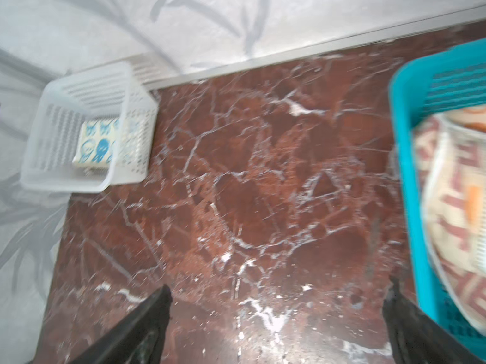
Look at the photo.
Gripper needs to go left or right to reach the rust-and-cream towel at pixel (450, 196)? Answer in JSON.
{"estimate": "right"}
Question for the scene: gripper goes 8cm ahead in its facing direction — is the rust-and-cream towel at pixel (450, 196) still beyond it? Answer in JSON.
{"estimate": true}
